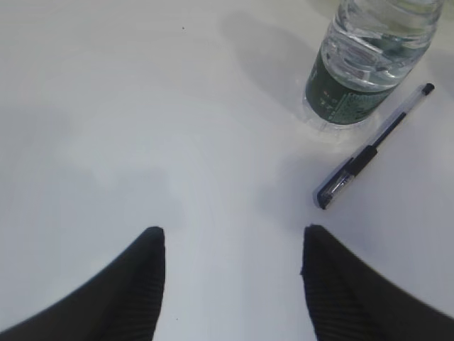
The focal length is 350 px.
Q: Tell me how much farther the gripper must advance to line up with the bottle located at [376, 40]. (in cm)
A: 10.3 cm
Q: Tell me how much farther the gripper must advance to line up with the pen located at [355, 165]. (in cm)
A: 17.2 cm
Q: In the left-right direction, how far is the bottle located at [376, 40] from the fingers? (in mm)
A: right 79 mm
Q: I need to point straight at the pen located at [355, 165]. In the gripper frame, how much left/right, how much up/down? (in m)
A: right 0.104 m, down 0.038 m
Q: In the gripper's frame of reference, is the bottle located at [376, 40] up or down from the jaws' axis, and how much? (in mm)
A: up 64 mm
